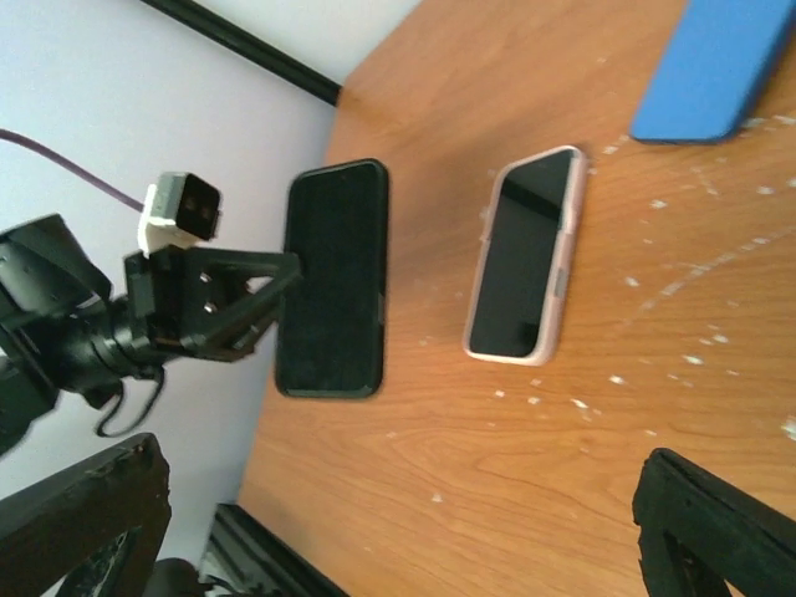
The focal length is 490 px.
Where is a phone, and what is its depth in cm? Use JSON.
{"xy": [537, 193], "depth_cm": 33.9}
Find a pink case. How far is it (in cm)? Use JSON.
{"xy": [576, 183], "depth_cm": 31.4}
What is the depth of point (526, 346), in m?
0.306
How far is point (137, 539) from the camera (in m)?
0.086
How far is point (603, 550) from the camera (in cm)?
24.0
